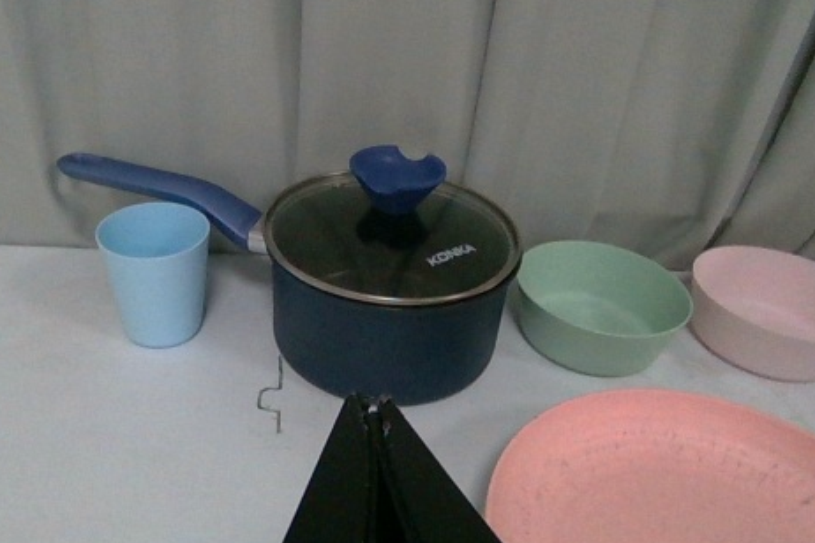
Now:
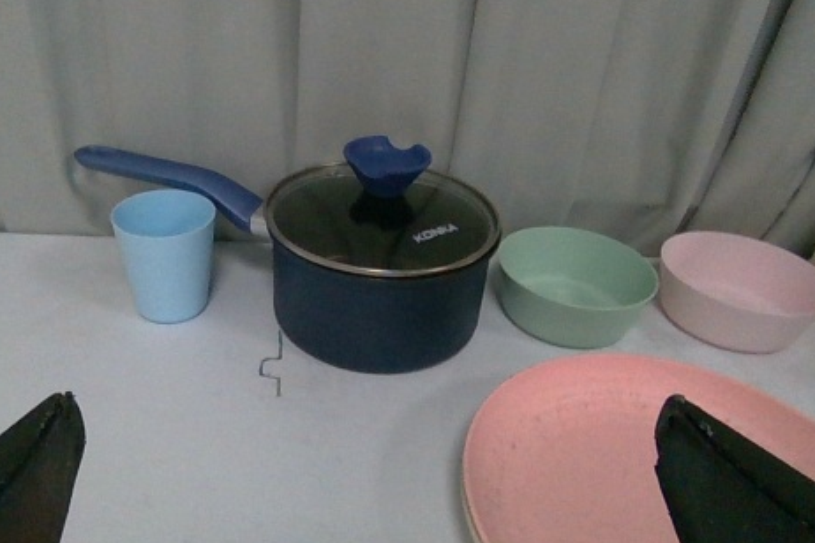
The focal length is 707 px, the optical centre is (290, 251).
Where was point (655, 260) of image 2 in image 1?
[684, 274]
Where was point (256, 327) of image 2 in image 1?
[254, 351]
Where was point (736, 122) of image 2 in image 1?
[776, 129]
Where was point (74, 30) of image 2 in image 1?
[55, 29]
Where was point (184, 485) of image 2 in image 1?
[173, 540]
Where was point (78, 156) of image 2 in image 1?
[62, 165]
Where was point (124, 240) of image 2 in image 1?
[110, 260]
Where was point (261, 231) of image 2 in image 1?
[260, 248]
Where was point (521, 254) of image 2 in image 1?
[540, 271]
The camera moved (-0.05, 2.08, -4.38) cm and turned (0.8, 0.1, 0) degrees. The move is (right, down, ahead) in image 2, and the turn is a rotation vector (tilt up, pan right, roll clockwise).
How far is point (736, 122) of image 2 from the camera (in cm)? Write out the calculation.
Match in image 1: (776, 129)
Lens distortion: small
Corrected for the turn = (776, 129) rotated by (-0.8, -0.1, 0) degrees = (773, 139)
Parallax in x = 773 - 736 = 37 px
Pixels from centre = 773 - 290 = 483 px
Depth = (focal length * move right - pixels from centre * move ahead) / parallax = (707 * (-0.05) - 483 * (-4.38)) / 37 = (-35.35 - (-2115.54)) / 37 = 2080.19 / 37 = 56.2 cm
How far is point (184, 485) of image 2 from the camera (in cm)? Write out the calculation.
Match in image 1: (173, 540)
Lens distortion: small
Corrected for the turn = (173, 540) rotated by (-0.8, -0.1, 0) degrees = (171, 552)
Parallax in y = 552 - 485 = 67 px
Pixels from centre = 552 - 251 = 301 px
Depth = (focal length * move down - pixels from centre * move ahead) / parallax = (707 * 2.08 - 301 * (-4.38)) / 67 = (1470.56 - (-1318.38)) / 67 = 2788.94 / 67 = 41.6 cm
